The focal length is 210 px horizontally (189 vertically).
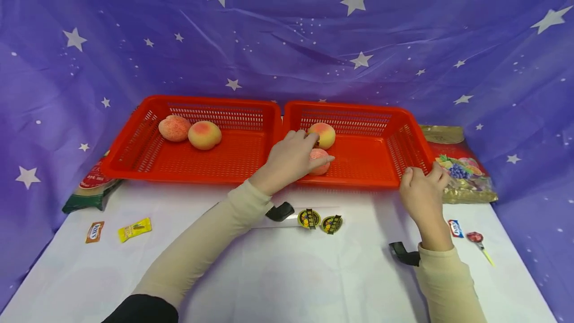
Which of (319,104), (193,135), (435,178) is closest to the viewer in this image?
(435,178)

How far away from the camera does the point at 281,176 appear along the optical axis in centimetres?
31.3

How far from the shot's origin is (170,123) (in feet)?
1.69

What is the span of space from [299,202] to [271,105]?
0.28m

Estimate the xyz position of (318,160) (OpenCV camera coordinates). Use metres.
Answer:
(0.059, -0.002, 0.382)

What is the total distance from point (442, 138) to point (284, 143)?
20.14 inches

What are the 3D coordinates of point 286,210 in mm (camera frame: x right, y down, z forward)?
(0, 94, 353)

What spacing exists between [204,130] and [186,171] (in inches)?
4.98

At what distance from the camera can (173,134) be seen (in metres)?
0.53

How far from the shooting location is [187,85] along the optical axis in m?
0.56

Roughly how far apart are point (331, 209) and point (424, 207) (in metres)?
0.19

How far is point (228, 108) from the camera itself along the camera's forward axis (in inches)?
22.05

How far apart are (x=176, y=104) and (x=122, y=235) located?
0.36m

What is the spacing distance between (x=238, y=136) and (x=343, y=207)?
1.183 feet

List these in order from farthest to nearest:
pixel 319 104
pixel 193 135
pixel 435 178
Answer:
pixel 319 104
pixel 193 135
pixel 435 178

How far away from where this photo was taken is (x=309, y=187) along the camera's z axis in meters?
0.52

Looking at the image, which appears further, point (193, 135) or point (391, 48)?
point (193, 135)

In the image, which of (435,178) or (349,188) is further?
(349,188)

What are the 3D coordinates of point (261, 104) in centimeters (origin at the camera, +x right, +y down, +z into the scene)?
(-6.7, -16.9, 54.2)

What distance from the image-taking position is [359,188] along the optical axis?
53.8cm

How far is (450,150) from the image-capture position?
0.57m

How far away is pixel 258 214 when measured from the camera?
11.75 inches

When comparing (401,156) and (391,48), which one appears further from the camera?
(401,156)
